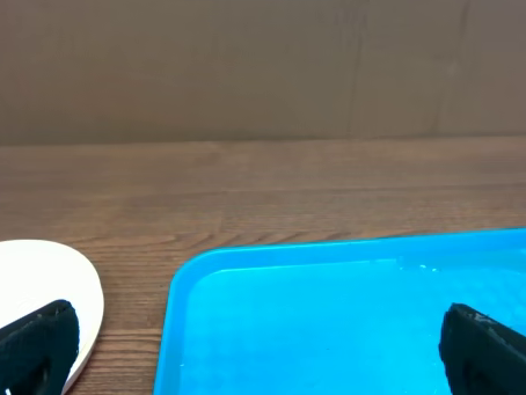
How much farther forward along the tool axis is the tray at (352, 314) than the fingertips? 6.1 inches
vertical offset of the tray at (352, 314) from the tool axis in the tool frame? down 5.9 inches
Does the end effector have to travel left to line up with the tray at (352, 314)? no
